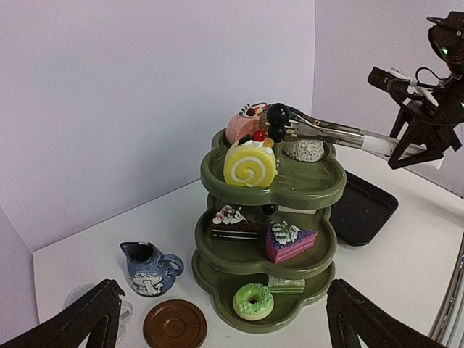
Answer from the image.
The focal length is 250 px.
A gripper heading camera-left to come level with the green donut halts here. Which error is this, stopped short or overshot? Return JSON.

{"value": "overshot"}

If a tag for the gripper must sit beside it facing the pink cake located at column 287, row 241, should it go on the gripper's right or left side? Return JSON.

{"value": "right"}

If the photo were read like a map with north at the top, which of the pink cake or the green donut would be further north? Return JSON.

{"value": "the pink cake"}

